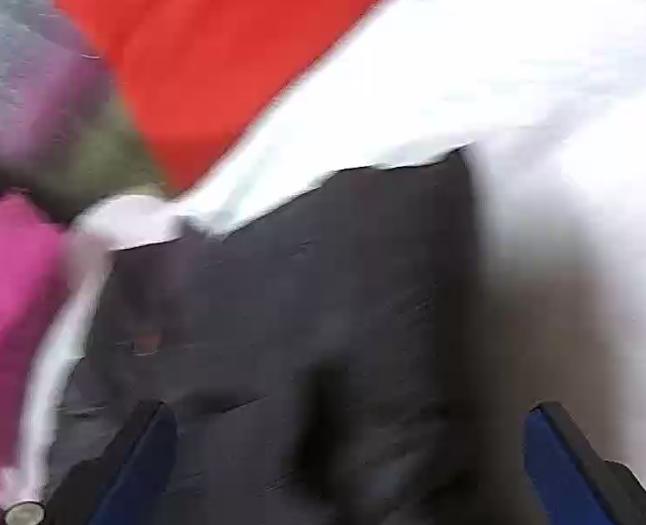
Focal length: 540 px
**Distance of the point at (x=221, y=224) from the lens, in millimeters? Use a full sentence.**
In camera coordinates, the point at (x=221, y=224) has a depth of 432 millimeters.

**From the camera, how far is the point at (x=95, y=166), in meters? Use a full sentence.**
Relative to the camera, the point at (x=95, y=166) sits at a depth of 0.872 meters.

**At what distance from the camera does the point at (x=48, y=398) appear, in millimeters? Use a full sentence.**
The z-distance from the camera to the point at (x=48, y=398) is 499 millimeters.

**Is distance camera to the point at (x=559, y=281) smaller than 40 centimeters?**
Yes

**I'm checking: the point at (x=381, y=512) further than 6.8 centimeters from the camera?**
Yes

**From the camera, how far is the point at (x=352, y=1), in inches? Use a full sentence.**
From the lens, the point at (x=352, y=1) is about 18.4 inches away.

